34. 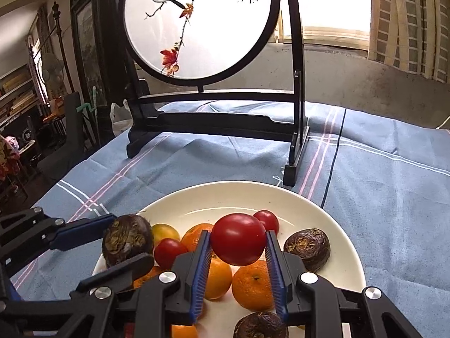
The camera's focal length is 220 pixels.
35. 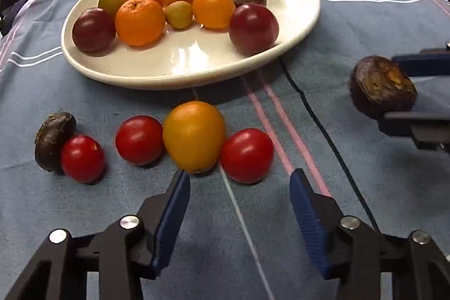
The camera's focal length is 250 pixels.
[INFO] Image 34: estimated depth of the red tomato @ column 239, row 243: 0.106 metres
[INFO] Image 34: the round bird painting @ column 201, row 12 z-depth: 0.257 metres
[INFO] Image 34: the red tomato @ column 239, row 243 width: 0.029 metres
